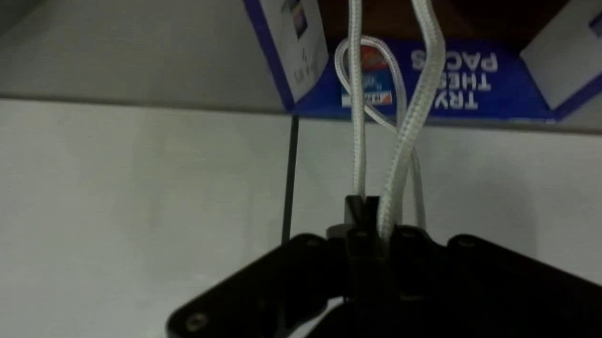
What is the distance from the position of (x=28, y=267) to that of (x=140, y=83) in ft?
0.596

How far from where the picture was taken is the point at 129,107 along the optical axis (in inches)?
12.89

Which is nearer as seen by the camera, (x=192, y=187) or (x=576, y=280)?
(x=576, y=280)

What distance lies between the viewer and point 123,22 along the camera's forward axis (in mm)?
365

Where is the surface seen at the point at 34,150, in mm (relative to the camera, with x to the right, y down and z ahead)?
(-236, -16, 310)

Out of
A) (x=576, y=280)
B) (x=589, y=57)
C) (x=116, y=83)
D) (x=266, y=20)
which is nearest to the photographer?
(x=576, y=280)

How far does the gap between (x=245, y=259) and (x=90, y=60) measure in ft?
0.831

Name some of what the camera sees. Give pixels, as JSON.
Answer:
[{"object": "braided white strings", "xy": [436, 55]}]

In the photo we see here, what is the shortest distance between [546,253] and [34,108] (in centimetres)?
46.6

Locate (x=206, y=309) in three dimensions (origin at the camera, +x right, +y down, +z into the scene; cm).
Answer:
(-2.4, 3.6, 8.8)

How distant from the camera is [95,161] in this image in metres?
0.307

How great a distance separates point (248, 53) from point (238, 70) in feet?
0.075

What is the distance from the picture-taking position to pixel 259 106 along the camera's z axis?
32.9cm

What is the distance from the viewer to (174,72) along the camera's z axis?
343 mm

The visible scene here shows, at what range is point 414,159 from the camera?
30.9 cm

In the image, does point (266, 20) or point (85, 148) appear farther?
point (85, 148)

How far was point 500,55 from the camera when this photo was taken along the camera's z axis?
0.334 metres

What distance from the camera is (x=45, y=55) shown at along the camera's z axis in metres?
0.349
